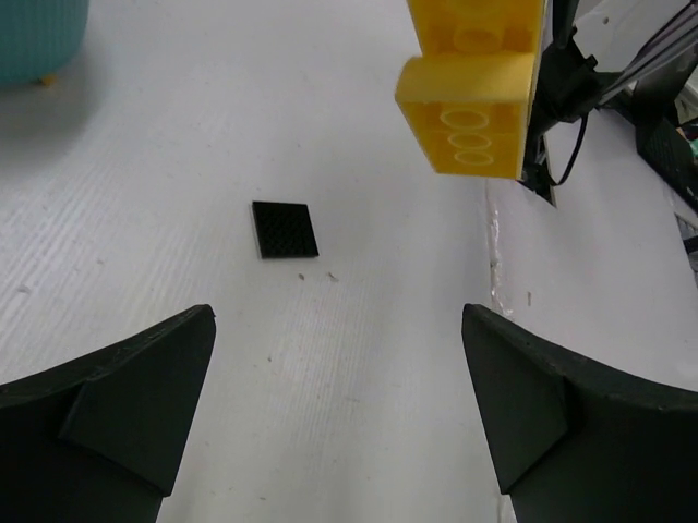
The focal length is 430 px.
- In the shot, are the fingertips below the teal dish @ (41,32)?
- yes
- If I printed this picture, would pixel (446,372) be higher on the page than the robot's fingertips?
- no
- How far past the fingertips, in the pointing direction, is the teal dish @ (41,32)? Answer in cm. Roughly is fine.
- 17 centimetres
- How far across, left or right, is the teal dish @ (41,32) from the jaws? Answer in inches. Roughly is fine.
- 7 inches to the left
